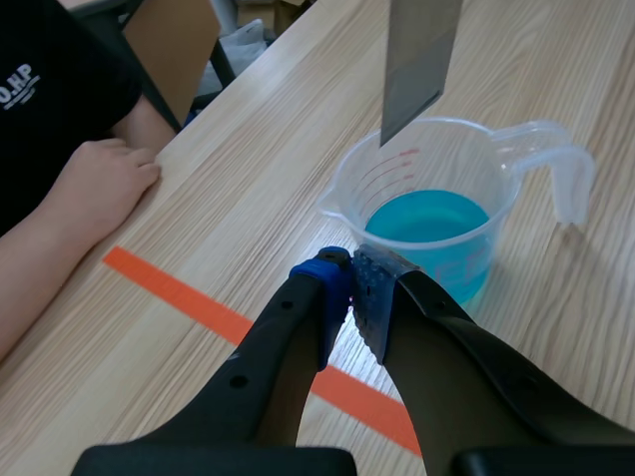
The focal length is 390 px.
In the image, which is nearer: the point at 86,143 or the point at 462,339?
the point at 462,339

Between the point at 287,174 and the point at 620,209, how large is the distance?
0.833 feet

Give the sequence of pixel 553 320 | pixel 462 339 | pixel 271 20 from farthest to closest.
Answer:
pixel 271 20 → pixel 553 320 → pixel 462 339

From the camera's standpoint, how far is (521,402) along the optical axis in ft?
0.20

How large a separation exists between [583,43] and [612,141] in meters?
0.14

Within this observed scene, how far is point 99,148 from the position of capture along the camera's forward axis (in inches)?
15.04

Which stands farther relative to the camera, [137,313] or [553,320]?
[137,313]

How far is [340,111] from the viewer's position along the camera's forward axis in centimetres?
39.9

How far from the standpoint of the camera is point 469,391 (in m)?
0.07

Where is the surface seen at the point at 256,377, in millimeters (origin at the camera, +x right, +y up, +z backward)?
(-11, -25, -68)

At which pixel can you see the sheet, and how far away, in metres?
[417,60], 0.142 metres

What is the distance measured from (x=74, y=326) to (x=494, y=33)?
0.49 m

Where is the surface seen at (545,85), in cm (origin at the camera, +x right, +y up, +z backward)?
(20.0, 13.4, -34.2)

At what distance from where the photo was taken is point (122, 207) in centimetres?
37.3

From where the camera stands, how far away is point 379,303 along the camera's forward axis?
0.362 feet

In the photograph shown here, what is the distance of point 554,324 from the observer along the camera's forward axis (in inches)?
8.61

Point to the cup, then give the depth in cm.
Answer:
[342, 184], 22.1 cm

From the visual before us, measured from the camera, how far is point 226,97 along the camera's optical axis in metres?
0.48

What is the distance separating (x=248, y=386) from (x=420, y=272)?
0.192 feet
